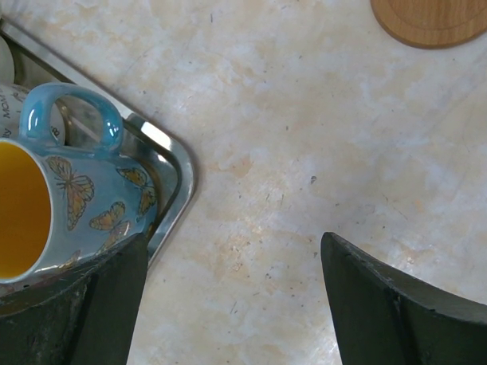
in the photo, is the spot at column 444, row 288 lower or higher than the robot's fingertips Lower.
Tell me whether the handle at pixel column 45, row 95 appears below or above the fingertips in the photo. Above.
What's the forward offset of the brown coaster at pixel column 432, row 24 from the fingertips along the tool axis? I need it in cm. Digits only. 15.3
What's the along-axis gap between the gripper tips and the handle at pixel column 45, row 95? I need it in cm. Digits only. 10.2
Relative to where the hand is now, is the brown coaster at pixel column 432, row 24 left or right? right
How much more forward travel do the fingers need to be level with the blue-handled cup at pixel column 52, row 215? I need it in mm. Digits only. 32
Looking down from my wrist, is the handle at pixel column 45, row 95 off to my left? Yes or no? Yes.
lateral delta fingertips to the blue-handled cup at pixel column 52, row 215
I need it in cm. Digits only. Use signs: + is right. -10.1
